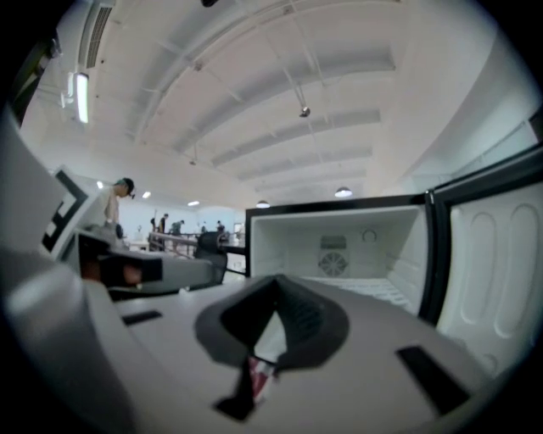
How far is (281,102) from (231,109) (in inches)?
45.18

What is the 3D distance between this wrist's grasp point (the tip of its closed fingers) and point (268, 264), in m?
0.265

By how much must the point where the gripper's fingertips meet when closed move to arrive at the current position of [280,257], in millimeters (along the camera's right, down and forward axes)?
(29, 93, 314)

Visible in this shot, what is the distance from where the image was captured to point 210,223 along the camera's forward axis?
5.004m

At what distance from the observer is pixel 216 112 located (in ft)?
7.830

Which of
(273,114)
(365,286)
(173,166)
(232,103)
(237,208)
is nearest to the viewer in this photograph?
(365,286)

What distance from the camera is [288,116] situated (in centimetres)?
265.1

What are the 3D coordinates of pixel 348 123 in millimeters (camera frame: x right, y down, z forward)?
(1865, -2284, 2541)

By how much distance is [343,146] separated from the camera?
10.710ft

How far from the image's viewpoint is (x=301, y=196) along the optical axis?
19.432ft

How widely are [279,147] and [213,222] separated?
385.2 cm

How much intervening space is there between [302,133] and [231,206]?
3794mm

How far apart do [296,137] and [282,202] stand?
3446 millimetres

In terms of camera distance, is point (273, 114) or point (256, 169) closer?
point (273, 114)

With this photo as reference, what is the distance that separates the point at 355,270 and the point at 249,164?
15.110 ft

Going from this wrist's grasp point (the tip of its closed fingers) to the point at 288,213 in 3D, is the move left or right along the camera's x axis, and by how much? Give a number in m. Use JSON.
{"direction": "right", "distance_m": 0.040}

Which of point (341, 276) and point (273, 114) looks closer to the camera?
point (341, 276)

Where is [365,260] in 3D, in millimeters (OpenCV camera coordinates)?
(300, 153, 355)

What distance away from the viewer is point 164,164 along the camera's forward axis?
132.49 inches

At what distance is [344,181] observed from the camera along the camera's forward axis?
14.737ft

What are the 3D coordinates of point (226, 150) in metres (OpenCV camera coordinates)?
(-1.572, -2.112, 3.830)

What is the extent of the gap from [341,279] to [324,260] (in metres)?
0.084

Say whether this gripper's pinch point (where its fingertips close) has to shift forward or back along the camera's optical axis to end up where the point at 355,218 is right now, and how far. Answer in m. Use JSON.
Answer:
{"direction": "forward", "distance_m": 0.154}

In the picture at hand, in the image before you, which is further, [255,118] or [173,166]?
[173,166]

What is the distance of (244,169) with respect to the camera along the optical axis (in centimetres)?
462.2

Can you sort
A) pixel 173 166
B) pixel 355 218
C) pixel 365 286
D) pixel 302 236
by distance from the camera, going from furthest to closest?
pixel 173 166
pixel 302 236
pixel 365 286
pixel 355 218

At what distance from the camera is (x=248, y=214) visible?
32.4 cm
